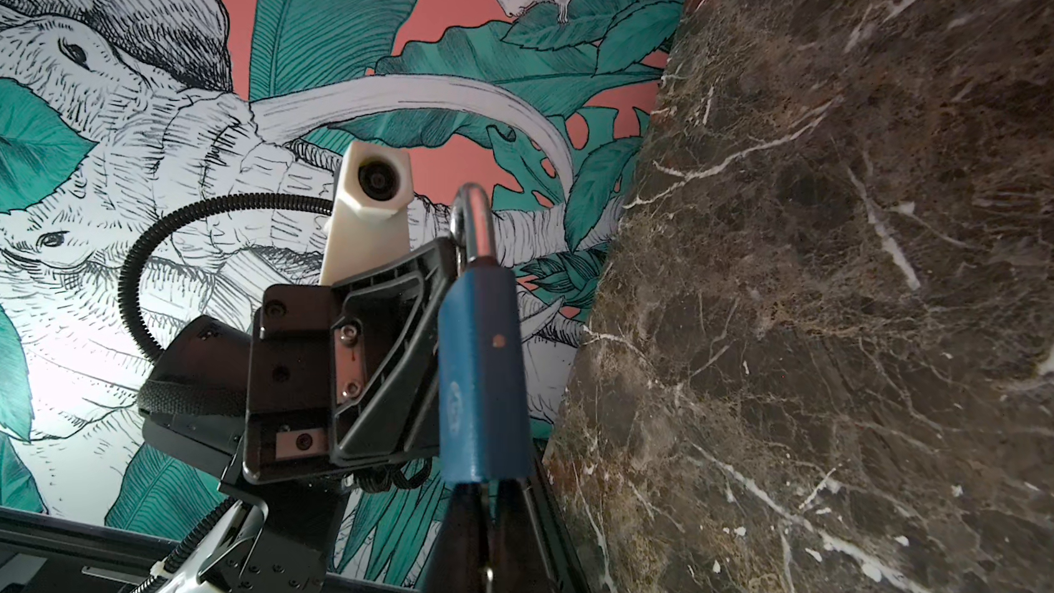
The length of the blue padlock is about 7 centimetres.
